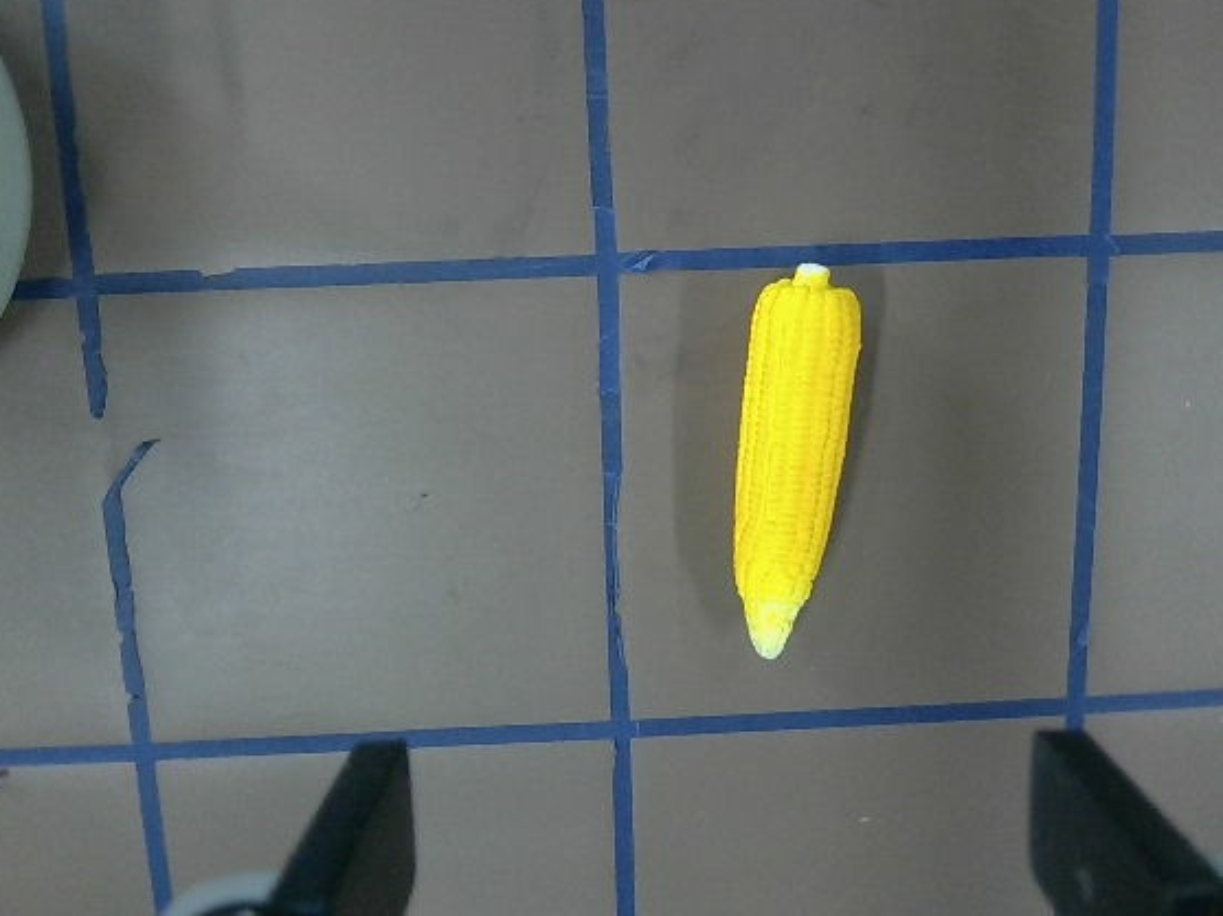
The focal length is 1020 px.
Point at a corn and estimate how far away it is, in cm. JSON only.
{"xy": [802, 354], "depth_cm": 45.1}
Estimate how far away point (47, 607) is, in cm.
50.6
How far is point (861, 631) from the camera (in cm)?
52.3
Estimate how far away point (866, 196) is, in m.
0.482
